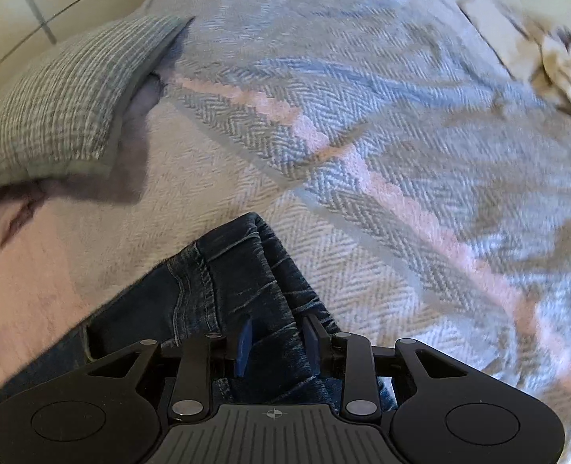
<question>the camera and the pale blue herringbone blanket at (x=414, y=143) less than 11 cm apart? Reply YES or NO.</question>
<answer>NO</answer>
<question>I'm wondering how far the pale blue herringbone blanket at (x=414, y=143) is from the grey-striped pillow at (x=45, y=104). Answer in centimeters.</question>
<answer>35.5</answer>
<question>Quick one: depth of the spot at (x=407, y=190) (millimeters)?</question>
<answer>211</answer>
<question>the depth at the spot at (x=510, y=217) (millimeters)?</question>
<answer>186</answer>
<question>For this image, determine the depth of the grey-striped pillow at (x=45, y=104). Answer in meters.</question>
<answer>0.203</answer>
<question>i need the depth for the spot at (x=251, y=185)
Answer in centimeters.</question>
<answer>23.4</answer>
